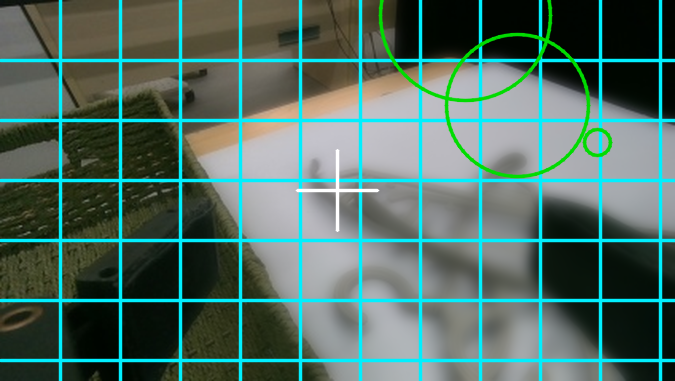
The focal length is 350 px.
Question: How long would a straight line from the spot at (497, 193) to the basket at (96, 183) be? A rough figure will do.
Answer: approximately 400 mm

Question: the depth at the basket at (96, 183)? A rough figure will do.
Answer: approximately 322 mm

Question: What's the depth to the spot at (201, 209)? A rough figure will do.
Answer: approximately 85 mm

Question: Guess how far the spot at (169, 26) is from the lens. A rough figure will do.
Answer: approximately 1229 mm

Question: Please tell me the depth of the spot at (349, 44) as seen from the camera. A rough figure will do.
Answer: approximately 1716 mm

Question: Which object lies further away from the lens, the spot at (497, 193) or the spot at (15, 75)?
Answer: the spot at (15, 75)

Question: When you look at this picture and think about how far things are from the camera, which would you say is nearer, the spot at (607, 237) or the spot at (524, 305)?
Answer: the spot at (607, 237)

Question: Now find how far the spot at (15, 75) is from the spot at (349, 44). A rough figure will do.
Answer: approximately 1292 mm

